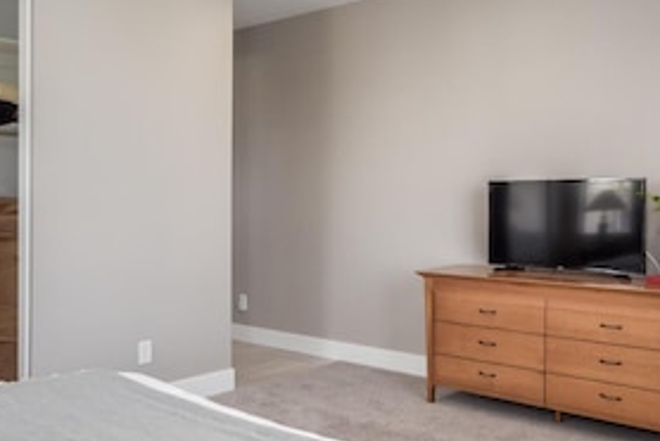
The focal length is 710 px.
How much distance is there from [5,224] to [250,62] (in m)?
2.86

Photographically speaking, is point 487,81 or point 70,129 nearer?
point 70,129

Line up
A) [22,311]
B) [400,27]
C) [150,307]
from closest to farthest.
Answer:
1. [22,311]
2. [150,307]
3. [400,27]

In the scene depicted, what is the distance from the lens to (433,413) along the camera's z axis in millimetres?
3904

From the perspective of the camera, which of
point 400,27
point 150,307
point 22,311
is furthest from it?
point 400,27

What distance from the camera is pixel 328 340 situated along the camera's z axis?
5.26m

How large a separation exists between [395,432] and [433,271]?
3.26ft

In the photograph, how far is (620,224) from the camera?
12.2 feet

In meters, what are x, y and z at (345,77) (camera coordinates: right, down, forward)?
(0.10, -1.05, 5.12)

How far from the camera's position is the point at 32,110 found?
3245 millimetres

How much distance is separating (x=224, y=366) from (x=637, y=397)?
226 cm

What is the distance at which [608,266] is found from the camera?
376 cm

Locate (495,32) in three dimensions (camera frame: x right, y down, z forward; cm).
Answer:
(101, -117, 436)

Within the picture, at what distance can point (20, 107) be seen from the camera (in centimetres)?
322

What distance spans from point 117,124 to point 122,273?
779mm

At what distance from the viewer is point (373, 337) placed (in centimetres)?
501

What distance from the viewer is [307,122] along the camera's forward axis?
5363 mm

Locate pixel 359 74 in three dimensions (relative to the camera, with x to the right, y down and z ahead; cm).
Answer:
(20, -105, 504)

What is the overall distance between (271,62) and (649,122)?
2871 millimetres

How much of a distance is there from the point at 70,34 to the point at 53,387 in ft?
6.53

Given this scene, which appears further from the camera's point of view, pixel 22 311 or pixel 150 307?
pixel 150 307

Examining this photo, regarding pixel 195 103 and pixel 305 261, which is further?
pixel 305 261

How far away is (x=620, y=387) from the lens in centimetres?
344
